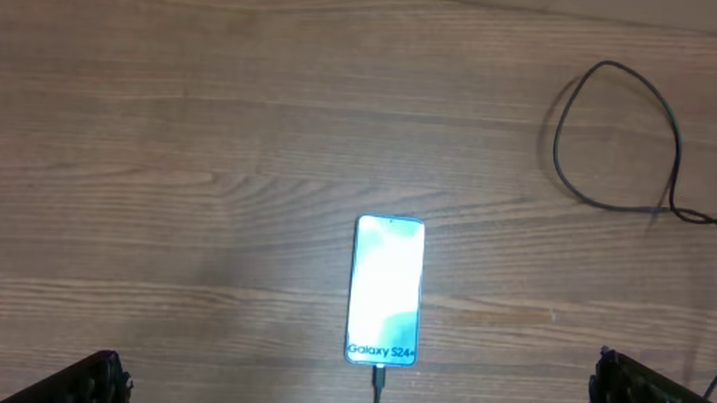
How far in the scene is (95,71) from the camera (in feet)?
1.664

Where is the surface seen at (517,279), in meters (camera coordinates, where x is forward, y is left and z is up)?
(0.524, -0.181, -0.090)

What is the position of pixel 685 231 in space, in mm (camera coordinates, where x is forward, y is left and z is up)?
(572, -405, -38)

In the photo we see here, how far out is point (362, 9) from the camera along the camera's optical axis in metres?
0.576

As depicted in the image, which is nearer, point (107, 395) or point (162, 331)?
point (107, 395)

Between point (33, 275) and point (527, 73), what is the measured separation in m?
0.609

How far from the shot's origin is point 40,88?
49.3cm

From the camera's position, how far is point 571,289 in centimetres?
53.2

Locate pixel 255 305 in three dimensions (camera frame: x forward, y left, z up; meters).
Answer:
(0.474, 0.108, -0.108)

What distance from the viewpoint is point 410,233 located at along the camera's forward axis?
0.509 metres

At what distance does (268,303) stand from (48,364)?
21.9 cm

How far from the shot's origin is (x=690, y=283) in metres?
0.556

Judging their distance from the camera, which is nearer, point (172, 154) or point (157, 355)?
point (157, 355)

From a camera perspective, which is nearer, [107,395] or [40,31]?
[107,395]

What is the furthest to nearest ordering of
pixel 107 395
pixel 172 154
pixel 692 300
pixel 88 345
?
1. pixel 692 300
2. pixel 172 154
3. pixel 88 345
4. pixel 107 395

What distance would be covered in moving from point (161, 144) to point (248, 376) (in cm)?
26.6

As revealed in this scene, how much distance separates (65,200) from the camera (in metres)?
0.470

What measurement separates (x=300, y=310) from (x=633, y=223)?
415 mm

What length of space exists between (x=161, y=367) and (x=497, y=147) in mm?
447

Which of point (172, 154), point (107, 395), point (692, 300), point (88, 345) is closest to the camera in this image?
point (107, 395)

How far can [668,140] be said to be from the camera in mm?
599

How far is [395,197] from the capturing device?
0.525 meters

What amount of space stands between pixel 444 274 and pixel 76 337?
0.387 meters
